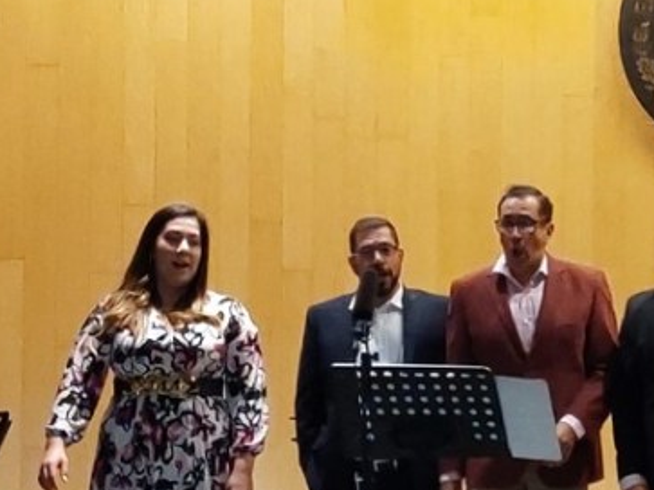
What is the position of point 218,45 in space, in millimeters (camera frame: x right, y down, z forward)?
(-360, -668, 8028)

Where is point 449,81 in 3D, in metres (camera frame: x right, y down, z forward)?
(0.41, -0.54, 7.92)

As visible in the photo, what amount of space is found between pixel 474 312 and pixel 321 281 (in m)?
1.78

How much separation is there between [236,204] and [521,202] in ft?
6.67

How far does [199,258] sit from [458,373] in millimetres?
1266

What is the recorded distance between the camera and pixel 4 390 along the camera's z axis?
806cm

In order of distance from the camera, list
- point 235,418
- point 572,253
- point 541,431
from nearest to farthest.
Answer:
point 541,431 → point 235,418 → point 572,253

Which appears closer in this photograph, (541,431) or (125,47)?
(541,431)

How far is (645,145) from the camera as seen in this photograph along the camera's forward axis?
772 centimetres

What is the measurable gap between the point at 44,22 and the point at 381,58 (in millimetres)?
1136

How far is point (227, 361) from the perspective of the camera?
618 cm

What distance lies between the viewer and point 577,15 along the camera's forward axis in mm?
7817

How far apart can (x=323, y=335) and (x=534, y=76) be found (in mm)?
1836

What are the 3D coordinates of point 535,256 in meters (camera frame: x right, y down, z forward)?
(0.55, 0.03, 6.19)

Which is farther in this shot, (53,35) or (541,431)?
(53,35)

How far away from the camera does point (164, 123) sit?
8.05 m

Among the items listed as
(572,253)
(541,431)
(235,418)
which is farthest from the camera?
(572,253)

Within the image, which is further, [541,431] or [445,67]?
[445,67]

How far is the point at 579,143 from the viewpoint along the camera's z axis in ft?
25.6

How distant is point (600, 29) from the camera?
7786 mm

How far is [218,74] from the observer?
8.02 metres

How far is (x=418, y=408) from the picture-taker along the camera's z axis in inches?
201

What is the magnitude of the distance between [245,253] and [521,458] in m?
2.94
